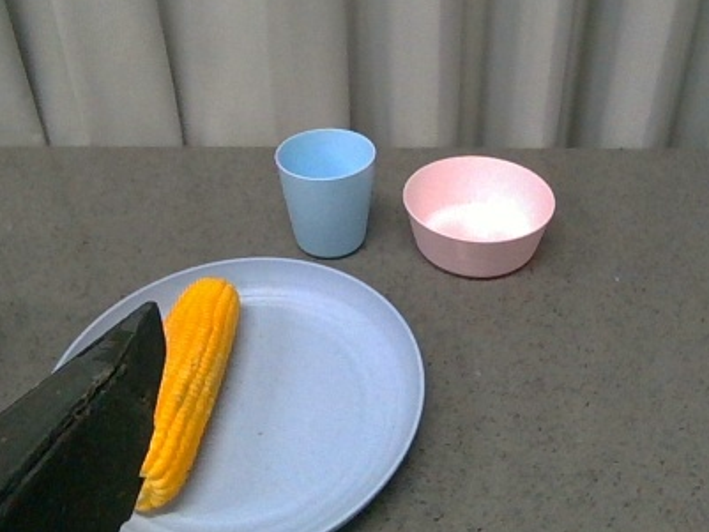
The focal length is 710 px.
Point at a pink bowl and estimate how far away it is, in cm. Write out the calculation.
Position in the image: (481, 211)
Edges: (411, 216), (552, 216)
Size in the image = 552 - 411 = 141 px
True size ≈ 11.3 cm
Depth = focal length · true size / size in the image = 710 · 11.3 / 141 = 56.9 cm
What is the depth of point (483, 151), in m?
0.717
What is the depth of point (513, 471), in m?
0.392
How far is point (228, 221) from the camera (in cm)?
60.2
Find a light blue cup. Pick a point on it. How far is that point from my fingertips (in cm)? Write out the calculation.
Where the fingertips would meet: pixel (438, 320), depth ≈ 10.0 cm
Light blue cup: pixel (324, 163), depth ≈ 57.9 cm
Forward = object depth - fingertip depth = 57.9 - 10.0 = 47.9 cm
Right of the fingertips ≈ -5.6 cm
Down from the fingertips ≈ -2.2 cm
Total distance = √(forward² + right² + down²) = √(47.9² + (-5.6)² + (-2.2)²) = 48.3 cm
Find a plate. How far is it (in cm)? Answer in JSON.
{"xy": [317, 414], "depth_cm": 42.3}
